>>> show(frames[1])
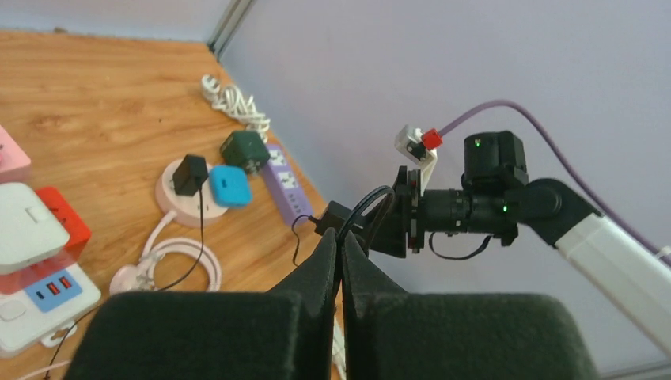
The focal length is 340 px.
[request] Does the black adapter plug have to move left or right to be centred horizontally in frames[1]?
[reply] right
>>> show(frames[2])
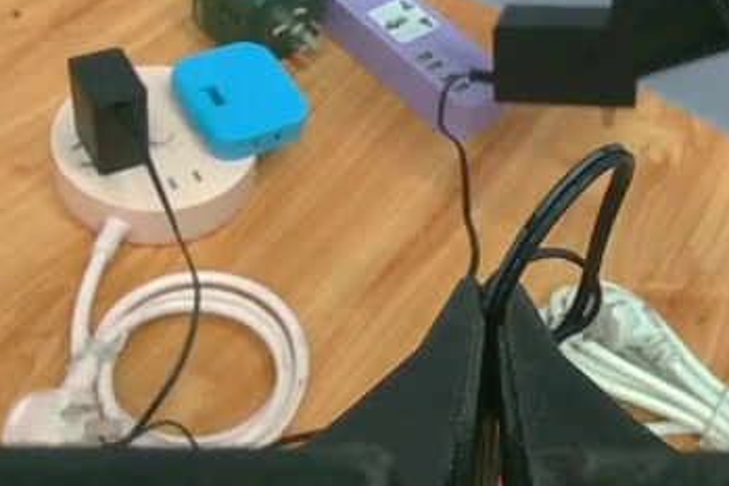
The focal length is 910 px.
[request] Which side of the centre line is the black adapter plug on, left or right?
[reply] left
